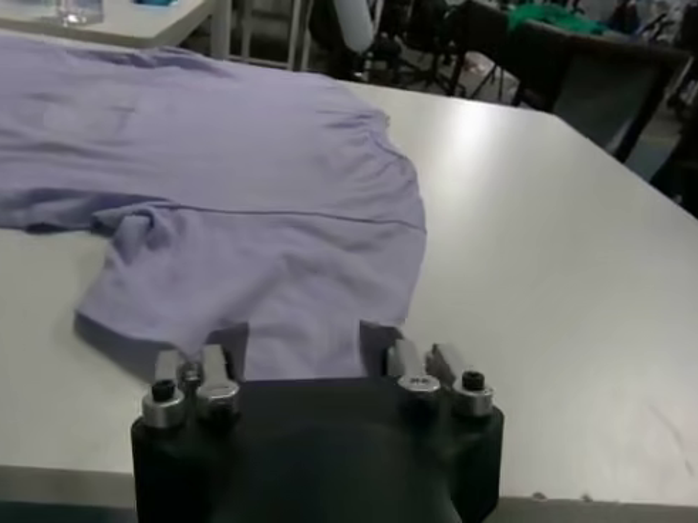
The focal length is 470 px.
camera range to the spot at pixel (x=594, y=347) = 35 centimetres
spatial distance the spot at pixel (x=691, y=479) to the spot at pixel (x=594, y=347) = 10 centimetres
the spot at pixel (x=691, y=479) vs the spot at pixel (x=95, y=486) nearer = the spot at pixel (x=95, y=486)
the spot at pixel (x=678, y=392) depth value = 33 centimetres
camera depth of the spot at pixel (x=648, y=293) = 43 centimetres
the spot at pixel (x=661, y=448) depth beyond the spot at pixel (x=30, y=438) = 8 centimetres
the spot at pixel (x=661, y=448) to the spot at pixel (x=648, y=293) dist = 18 centimetres
